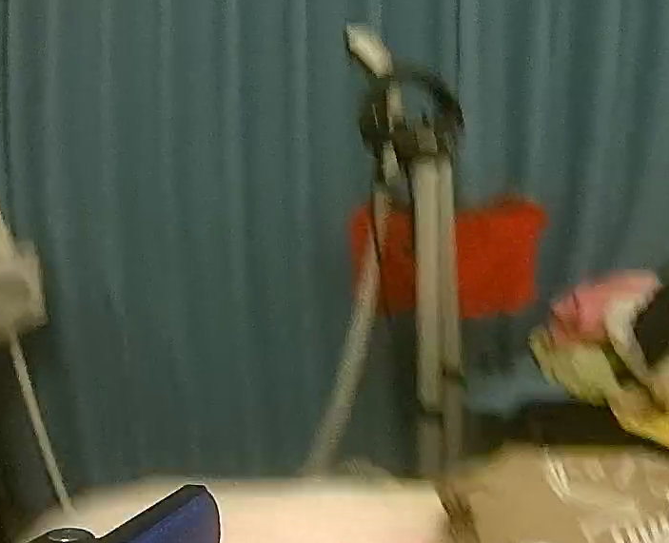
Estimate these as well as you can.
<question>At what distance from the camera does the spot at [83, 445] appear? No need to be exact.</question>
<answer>191 cm</answer>
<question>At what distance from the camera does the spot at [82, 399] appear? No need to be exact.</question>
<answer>188 cm</answer>
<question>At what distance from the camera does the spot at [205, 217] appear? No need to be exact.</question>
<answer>170 cm</answer>
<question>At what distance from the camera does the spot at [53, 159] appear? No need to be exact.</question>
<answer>176 cm</answer>
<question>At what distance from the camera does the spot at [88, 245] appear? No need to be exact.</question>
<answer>180 cm</answer>
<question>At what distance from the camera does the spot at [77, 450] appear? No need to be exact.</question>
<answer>192 cm</answer>
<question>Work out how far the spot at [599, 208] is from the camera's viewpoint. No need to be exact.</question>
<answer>147 cm</answer>
